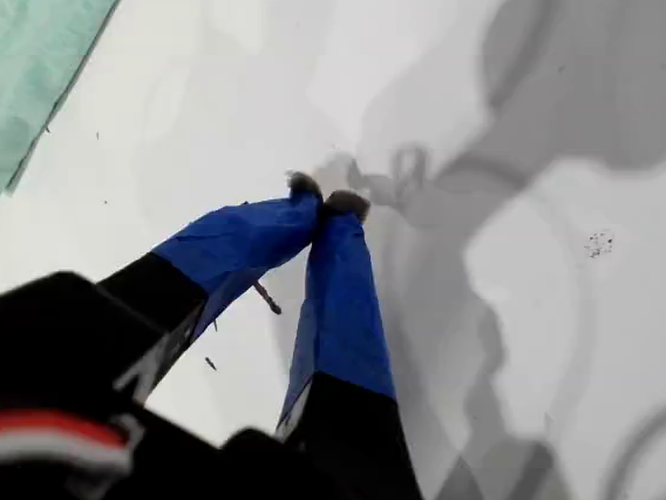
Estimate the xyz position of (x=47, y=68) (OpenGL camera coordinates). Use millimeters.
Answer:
(-133, 84, -268)

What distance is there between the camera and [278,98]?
0.219m

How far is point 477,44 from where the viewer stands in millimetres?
182

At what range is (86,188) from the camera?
0.278 m

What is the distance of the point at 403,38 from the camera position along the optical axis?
19.3cm

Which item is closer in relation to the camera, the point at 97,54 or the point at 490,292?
the point at 490,292

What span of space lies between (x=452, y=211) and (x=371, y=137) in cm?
3.9

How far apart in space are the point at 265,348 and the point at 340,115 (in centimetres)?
9.9

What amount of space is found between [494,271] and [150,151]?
0.157m

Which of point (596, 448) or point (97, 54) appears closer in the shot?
point (596, 448)

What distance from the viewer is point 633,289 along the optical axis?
17.0 cm

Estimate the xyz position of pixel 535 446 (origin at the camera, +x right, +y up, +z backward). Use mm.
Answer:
(66, -64, -190)

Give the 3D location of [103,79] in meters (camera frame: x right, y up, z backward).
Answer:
(-0.104, 0.078, -0.263)

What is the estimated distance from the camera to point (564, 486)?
0.187m

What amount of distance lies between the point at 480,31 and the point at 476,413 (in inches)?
4.91

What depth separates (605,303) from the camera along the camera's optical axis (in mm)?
174

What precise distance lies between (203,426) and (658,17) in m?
0.229

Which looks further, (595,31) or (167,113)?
(167,113)

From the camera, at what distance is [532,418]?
0.620 ft

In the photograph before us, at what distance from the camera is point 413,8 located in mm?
191

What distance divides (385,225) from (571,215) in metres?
0.060
